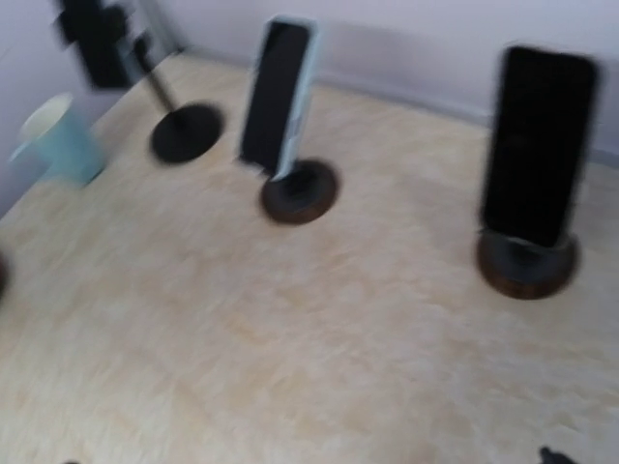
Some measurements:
Relative to the camera, the spot at pixel column 106, row 265 sits at a depth of fifty-eight centimetres.
The Euclidean distance from the spot at pixel column 496, row 242 to the spot at pixel column 106, row 265 measures forty-four centimetres.
In terms of distance to the camera, between the spot at pixel column 47, row 49 and the spot at pixel column 470, row 446 the larger belongs to the spot at pixel column 47, row 49.
